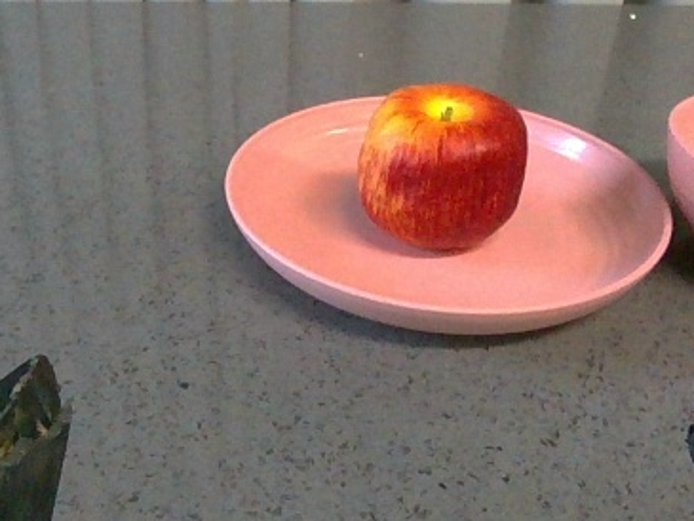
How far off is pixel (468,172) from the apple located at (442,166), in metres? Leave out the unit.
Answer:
0.011
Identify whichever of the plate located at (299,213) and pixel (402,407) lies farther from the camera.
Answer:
plate located at (299,213)
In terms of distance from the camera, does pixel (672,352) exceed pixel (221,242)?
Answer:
no
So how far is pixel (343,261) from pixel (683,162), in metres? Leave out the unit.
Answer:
0.145
